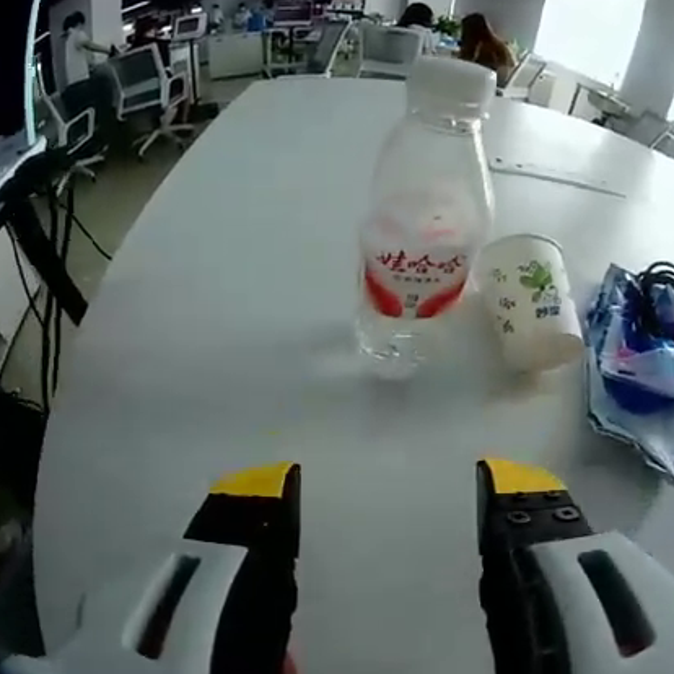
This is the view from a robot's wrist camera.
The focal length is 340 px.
1. Under the rule 'ignore the white paper cup unless it is the nearer of it and the bottle at pixel (428,220) to the lens', is the white paper cup ignored?
Yes
2. Consider two claims. First: the bottle at pixel (428,220) is farther from the lens than the white paper cup. Second: the white paper cup is farther from the lens than the bottle at pixel (428,220). Which one is correct, the first claim or the second claim?
The second claim
3. If this photo were rotated a quarter turn anticlockwise, which part would the white paper cup end up in, top or bottom?
Top
